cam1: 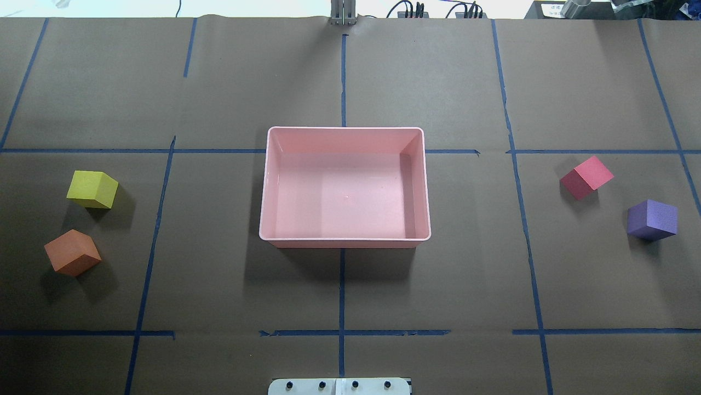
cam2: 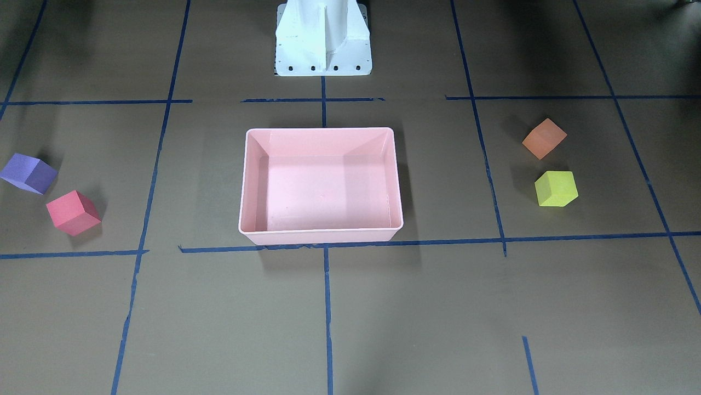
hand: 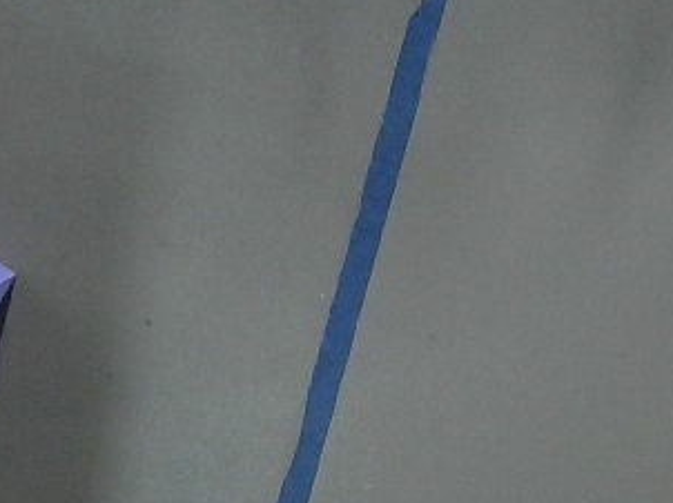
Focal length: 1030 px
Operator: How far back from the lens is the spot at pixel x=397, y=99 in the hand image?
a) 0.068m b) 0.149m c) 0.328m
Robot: c
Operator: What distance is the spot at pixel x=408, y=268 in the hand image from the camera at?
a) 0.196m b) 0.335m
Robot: b
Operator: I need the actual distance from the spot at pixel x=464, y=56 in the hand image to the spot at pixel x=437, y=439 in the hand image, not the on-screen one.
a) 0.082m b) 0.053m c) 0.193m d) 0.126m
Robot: d
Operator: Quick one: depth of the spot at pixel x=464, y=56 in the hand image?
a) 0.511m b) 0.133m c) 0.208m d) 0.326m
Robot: d
